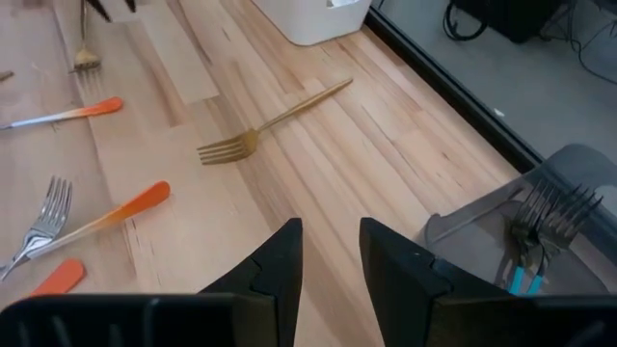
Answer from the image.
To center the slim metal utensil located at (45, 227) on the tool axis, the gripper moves 21.6 centimeters to the left and 6.9 centimeters down.
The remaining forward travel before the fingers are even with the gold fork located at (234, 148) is 20.3 centimeters.
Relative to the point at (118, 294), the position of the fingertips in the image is higher.
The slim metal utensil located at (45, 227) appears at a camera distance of 24.4 centimeters.
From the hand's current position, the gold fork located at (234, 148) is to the left.
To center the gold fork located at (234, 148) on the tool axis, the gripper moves 8.2 centimeters to the left and 2.9 centimeters down.
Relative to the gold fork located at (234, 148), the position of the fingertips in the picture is lower.
